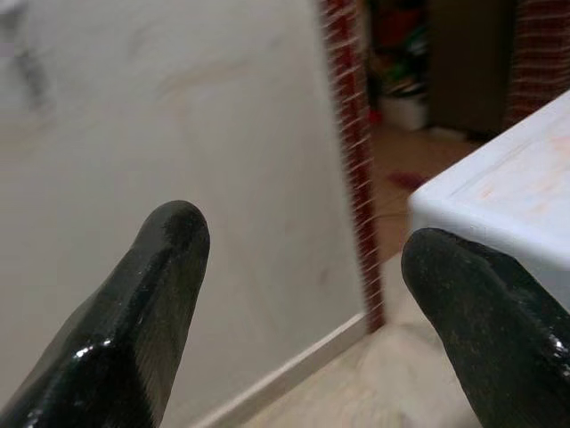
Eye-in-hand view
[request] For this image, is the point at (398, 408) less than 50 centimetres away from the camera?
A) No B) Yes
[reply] A)
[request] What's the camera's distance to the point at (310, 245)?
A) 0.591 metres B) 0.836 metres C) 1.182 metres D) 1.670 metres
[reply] B)
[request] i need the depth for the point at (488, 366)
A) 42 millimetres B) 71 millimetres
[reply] B)
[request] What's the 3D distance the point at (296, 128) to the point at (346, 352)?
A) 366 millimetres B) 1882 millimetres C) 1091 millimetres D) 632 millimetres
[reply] D)
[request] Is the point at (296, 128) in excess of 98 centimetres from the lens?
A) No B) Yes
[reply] A)
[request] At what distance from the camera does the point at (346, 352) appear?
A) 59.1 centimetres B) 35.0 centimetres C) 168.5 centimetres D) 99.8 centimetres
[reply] D)
